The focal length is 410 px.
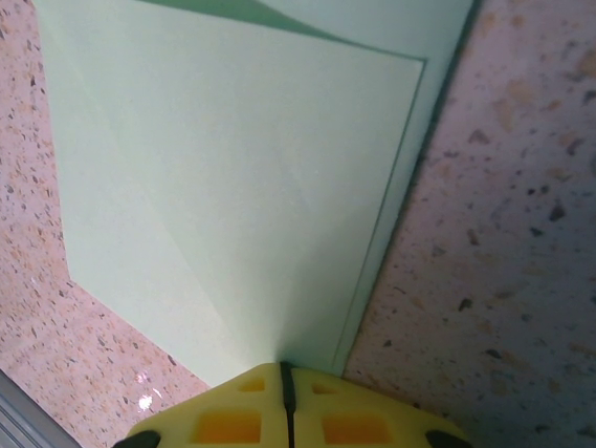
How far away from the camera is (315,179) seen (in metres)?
0.07

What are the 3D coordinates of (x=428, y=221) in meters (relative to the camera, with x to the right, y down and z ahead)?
(0.020, 0.000, 0.062)

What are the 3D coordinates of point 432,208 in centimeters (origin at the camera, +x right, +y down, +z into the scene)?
(2.0, -0.2, 6.1)

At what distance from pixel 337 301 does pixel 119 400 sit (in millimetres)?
118

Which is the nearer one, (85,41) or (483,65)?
(483,65)

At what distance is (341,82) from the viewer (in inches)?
2.41

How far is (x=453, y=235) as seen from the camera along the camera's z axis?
6.1 centimetres

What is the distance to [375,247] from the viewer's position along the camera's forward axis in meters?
0.07

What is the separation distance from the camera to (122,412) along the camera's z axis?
6.05 inches

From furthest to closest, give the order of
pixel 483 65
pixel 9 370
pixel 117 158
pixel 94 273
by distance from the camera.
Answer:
pixel 9 370, pixel 94 273, pixel 117 158, pixel 483 65

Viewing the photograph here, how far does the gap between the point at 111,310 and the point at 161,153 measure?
6.5 cm

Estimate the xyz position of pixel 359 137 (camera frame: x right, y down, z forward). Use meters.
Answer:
(0.009, -0.013, 0.063)

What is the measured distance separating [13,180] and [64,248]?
30 mm

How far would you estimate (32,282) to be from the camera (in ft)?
0.51

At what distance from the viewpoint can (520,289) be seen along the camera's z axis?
2.31 inches

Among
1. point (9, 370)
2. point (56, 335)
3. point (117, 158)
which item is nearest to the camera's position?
point (117, 158)

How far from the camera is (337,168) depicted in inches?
2.61

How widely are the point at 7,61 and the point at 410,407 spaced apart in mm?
130

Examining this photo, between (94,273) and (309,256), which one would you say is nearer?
(309,256)

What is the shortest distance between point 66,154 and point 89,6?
0.135 ft

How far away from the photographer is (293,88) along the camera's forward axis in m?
0.07

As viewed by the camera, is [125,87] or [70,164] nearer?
[125,87]

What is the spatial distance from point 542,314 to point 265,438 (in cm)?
4.4
